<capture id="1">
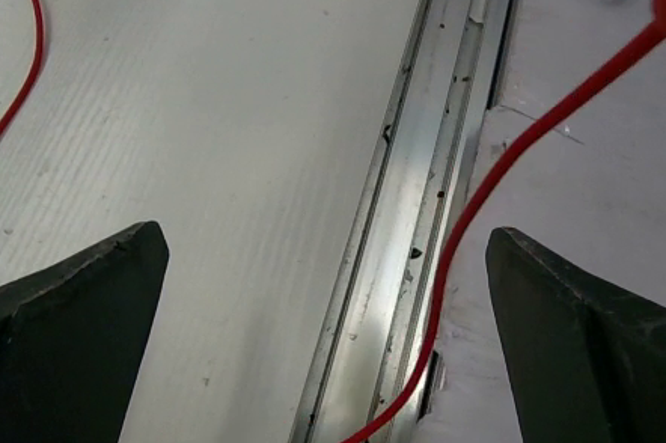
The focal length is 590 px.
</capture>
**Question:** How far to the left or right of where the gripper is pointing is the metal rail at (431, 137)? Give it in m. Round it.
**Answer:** 0.04 right

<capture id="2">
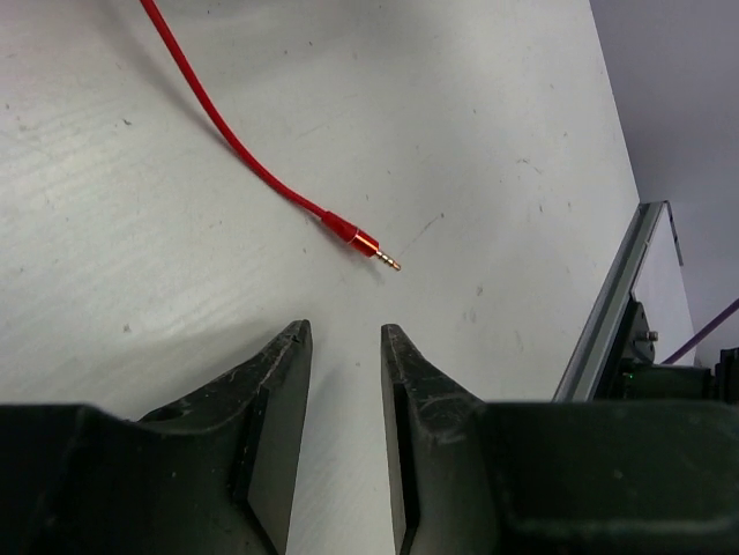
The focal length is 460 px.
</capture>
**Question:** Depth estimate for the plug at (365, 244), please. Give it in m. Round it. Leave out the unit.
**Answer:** 0.17

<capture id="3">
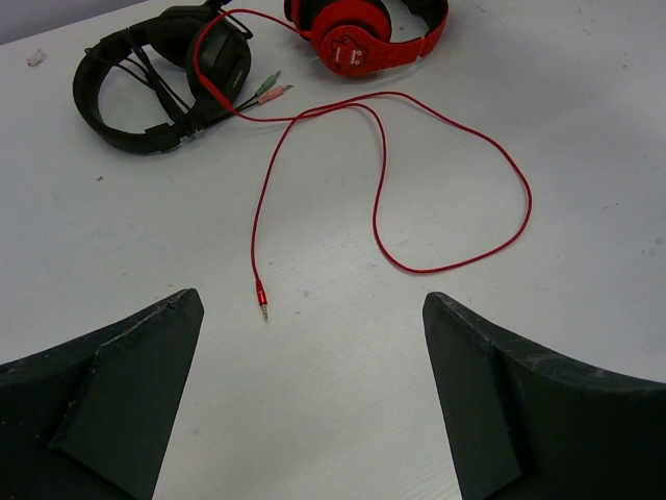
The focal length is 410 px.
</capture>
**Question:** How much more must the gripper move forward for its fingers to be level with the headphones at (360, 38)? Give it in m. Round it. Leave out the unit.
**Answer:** 0.36

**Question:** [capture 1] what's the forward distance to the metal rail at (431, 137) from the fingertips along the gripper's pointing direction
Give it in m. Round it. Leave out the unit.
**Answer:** 0.10

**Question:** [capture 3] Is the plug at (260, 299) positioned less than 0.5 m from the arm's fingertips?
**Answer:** yes

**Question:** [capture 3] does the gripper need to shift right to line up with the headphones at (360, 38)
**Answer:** yes

